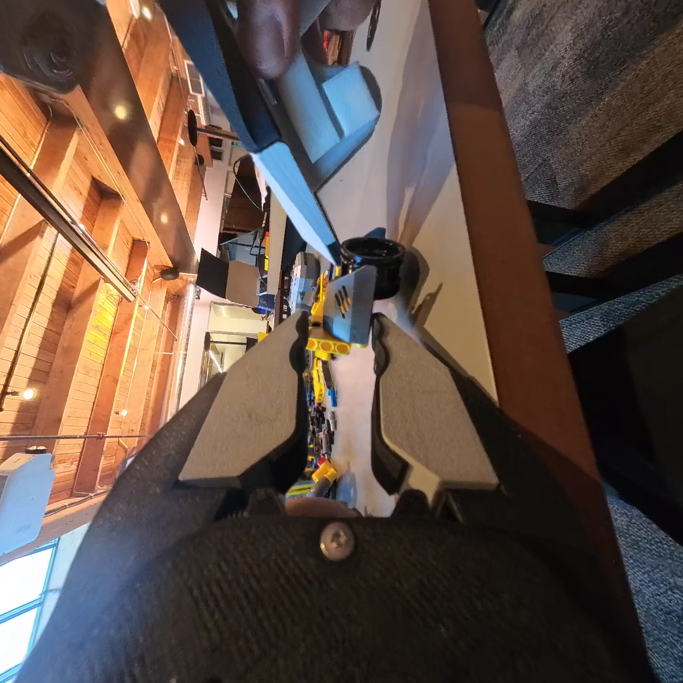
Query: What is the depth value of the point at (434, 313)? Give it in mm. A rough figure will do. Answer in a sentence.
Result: It's about 119 millimeters away.
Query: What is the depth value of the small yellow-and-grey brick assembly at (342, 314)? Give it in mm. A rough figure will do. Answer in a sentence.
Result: It's about 126 millimeters away.
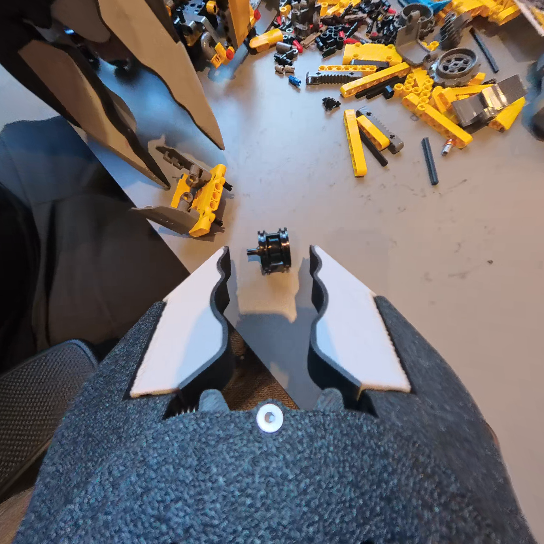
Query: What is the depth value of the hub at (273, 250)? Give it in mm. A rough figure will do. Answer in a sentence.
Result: It's about 153 millimeters away.
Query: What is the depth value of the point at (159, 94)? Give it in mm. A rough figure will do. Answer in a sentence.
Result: It's about 241 millimeters away.
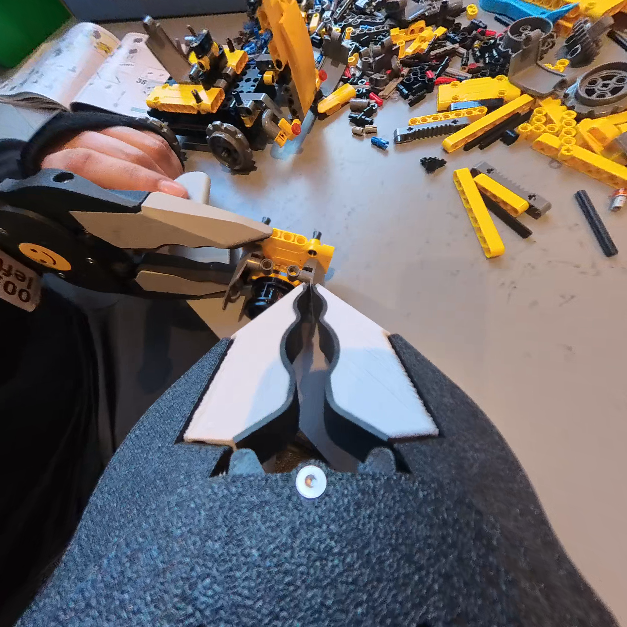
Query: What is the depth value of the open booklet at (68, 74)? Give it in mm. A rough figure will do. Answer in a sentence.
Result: It's about 333 millimeters away.
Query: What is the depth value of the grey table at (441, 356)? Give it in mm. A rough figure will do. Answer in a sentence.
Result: It's about 154 millimeters away.
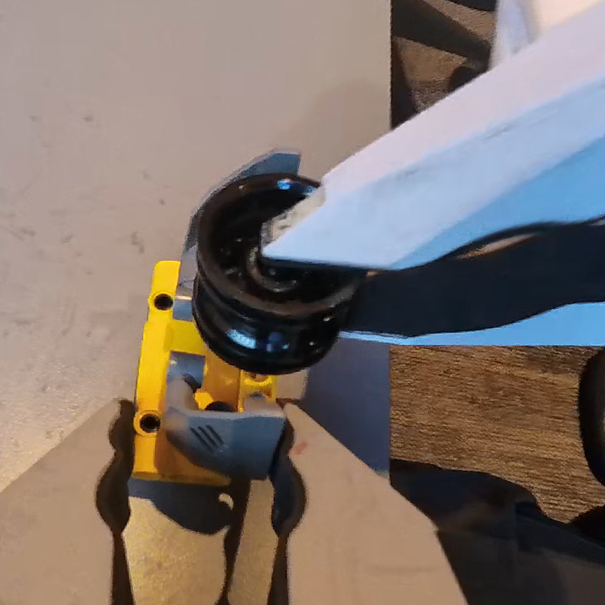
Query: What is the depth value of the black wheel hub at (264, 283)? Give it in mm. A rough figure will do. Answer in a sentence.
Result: It's about 114 millimeters away.
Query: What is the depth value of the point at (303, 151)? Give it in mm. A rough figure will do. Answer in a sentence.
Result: It's about 216 millimeters away.
